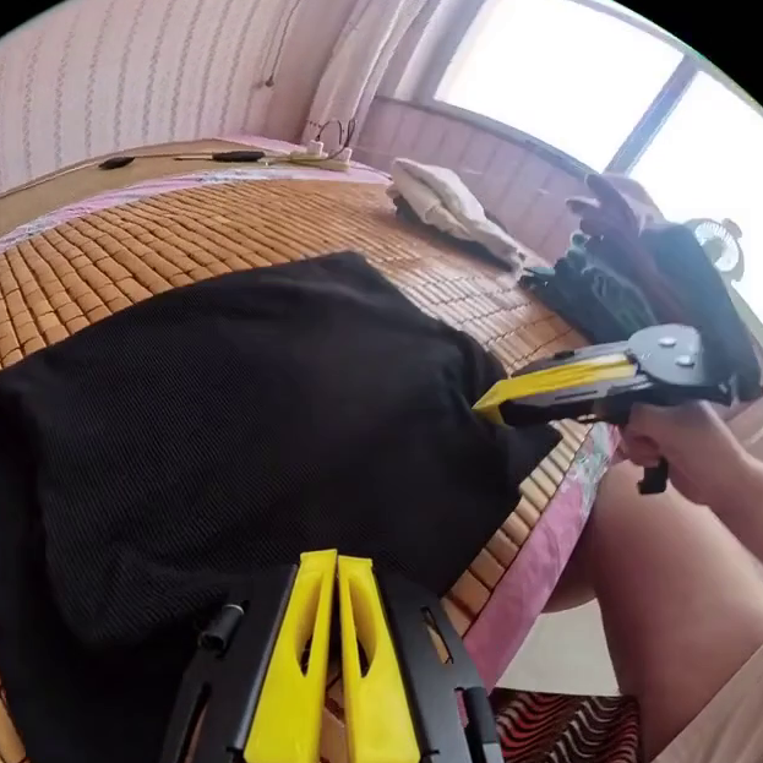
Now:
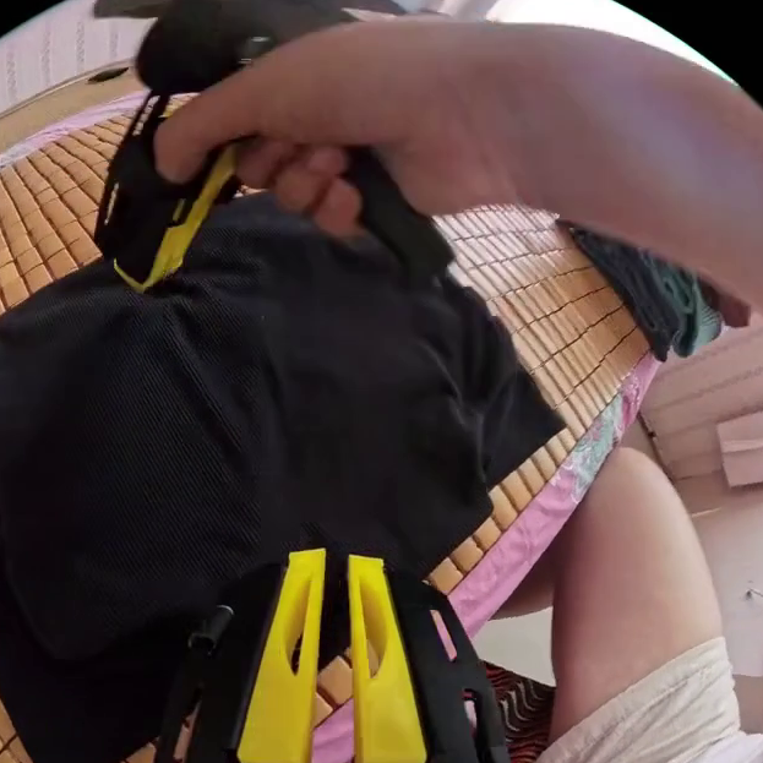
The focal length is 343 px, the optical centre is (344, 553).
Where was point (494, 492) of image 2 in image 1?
[519, 497]
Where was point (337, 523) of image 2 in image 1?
[403, 519]
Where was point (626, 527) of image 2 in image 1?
[632, 521]
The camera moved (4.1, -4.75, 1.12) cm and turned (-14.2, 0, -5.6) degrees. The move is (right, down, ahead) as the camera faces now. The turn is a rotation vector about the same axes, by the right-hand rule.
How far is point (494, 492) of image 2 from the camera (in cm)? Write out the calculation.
Match in image 1: (519, 497)
Lens distortion: too large to triangulate
Estimated depth ≈ 21.3 cm
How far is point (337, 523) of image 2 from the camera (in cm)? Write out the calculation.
Match in image 1: (403, 519)
Lens distortion: small
Corrected for the turn = (403, 519) rotated by (14.2, 0, 5.6) degrees = (414, 436)
Parallax in y = 436 − 523 = -87 px
Pixels from centre = 436 − 553 = -117 px
Depth = (focal length × move down − pixels from centre × move ahead) ÷ parallax = (343 × (-4.75) − (-117) × 1.12) ÷ (-87) = (-1629.25 − (-131.04)) ÷ (-87) = -1498.21 ÷ (-87) = 17.2 cm
